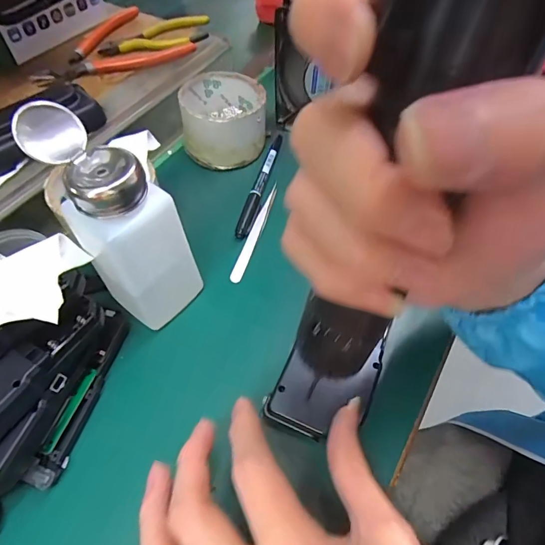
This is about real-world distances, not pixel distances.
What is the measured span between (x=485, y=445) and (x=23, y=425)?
0.386 metres

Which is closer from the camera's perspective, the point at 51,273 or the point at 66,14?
the point at 51,273

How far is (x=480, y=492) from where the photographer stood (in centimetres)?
36.0

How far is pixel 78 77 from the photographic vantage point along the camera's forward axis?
0.372m

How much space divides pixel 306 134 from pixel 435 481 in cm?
38.6

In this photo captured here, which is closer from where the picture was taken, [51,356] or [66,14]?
[51,356]

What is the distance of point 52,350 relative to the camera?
0.229m

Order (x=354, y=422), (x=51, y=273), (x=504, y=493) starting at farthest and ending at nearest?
(x=504, y=493) → (x=51, y=273) → (x=354, y=422)

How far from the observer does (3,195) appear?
0.289 metres

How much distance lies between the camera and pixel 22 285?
0.228 metres

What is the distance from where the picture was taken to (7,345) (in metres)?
0.218

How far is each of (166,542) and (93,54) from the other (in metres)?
0.424

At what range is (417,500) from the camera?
1.227 feet

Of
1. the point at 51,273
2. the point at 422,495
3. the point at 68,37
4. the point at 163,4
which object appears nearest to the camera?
the point at 51,273

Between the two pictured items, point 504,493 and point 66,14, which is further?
point 66,14

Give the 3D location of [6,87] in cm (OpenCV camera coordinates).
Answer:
(-25.1, -17.5, 37.0)

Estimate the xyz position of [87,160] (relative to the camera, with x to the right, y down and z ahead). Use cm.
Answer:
(-10.1, -6.1, 21.4)

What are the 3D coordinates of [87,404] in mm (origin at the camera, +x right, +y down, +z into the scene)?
(-122, 86, 258)

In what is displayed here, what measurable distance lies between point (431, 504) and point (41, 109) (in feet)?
1.439

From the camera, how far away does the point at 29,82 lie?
37.1cm

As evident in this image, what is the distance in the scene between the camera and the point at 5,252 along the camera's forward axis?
283 millimetres

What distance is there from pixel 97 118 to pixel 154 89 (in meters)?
0.066

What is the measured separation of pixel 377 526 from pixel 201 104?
388 millimetres
